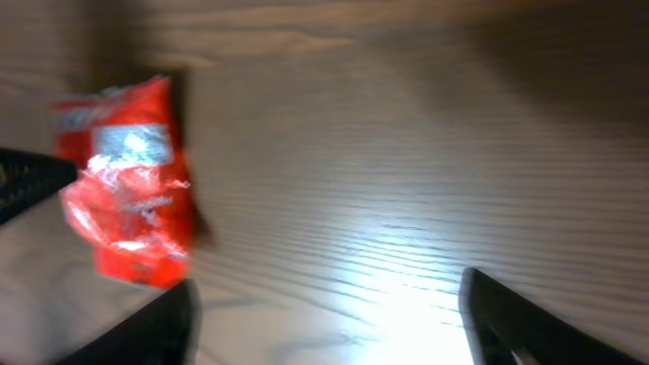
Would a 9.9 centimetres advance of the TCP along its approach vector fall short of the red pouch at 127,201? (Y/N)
Y.
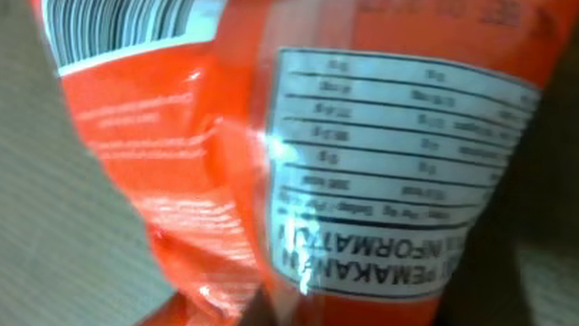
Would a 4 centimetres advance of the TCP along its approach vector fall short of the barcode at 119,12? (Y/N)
N.
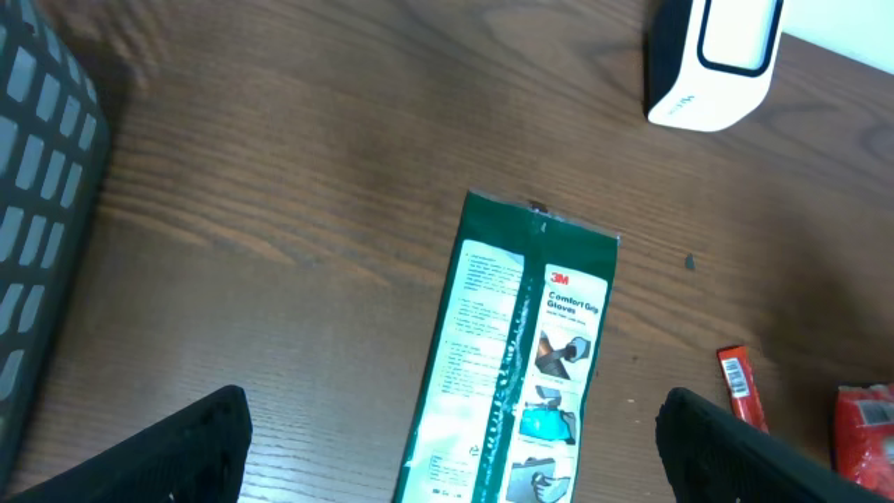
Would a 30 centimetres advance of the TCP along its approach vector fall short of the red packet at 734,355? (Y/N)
N.
